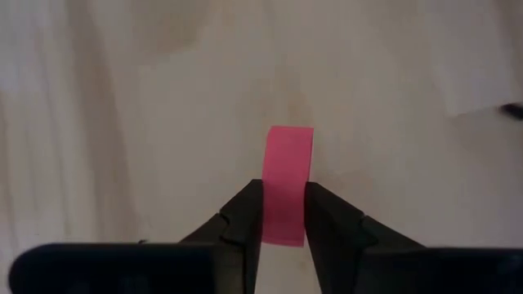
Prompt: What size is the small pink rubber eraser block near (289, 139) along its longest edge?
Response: Around 48 mm

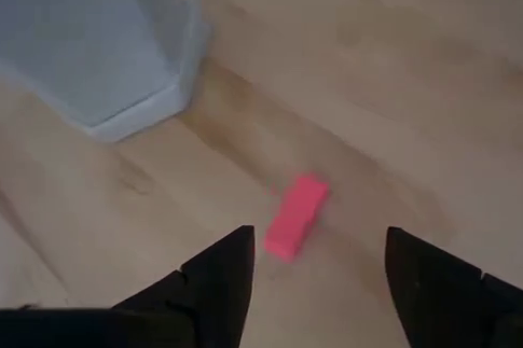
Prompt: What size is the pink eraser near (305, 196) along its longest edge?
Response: Around 51 mm

